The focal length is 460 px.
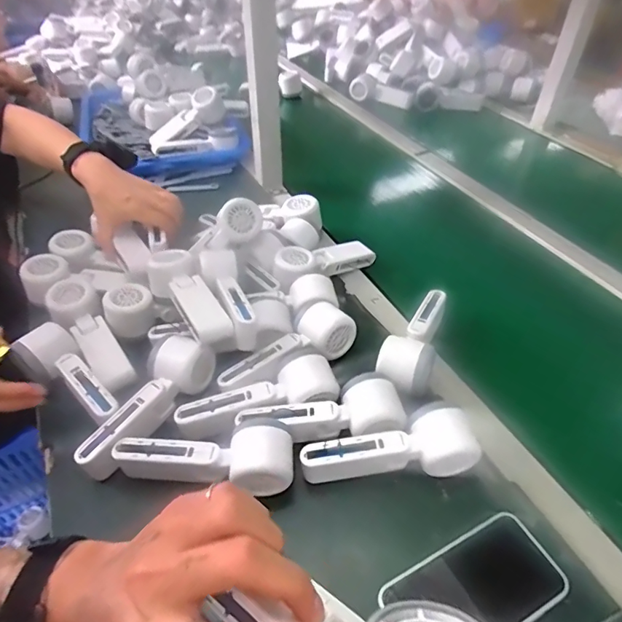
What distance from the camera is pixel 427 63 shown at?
118.2cm

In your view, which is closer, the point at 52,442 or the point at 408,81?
the point at 52,442

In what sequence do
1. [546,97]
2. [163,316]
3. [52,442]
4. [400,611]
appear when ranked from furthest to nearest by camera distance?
[546,97] > [163,316] > [52,442] > [400,611]

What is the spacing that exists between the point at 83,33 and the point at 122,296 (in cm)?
111.3

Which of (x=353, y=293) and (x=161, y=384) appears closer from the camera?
(x=161, y=384)

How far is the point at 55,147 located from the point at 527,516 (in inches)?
33.15

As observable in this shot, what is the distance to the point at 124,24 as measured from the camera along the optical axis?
4.256 feet

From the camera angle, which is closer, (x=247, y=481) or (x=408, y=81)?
(x=247, y=481)

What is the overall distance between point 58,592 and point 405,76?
4.167 ft

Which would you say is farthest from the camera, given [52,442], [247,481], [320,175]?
[320,175]

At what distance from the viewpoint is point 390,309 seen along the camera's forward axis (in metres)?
0.64

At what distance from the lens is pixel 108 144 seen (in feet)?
2.17

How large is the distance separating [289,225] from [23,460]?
0.69 m

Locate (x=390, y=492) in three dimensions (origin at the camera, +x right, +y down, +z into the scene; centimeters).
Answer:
(7.9, 17.9, 45.8)

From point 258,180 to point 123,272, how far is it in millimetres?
342

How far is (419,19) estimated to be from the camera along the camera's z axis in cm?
124.1

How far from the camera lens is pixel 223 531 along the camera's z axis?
220 millimetres

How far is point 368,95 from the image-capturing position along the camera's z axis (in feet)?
3.93

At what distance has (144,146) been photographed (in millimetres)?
925

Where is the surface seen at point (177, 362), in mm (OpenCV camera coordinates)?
(-145, 56, 503)

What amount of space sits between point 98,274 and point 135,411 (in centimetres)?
25.4

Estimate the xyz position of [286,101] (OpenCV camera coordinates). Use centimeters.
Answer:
(-6.3, -54.4, 120.5)

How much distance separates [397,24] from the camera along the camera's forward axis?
124.1 cm
